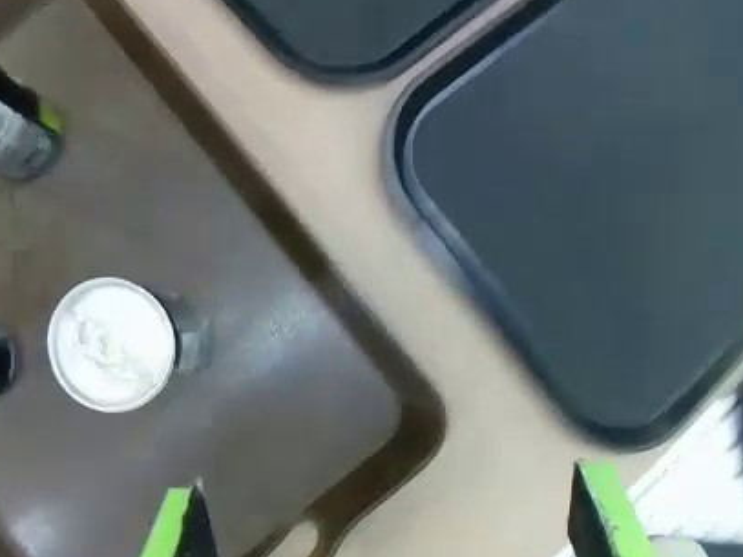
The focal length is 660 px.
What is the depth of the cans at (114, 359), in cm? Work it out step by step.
Physical size ≈ 5.2 cm
Edges: (114, 278), (114, 411)
Apparent size = 411 - 278 = 133 px
Distance from the camera = focal length × physical size / apparent size = 660 × 5.2 / 133 = 25.8 cm
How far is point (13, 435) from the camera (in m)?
0.349
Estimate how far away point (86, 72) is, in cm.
35.4
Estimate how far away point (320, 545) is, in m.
0.350
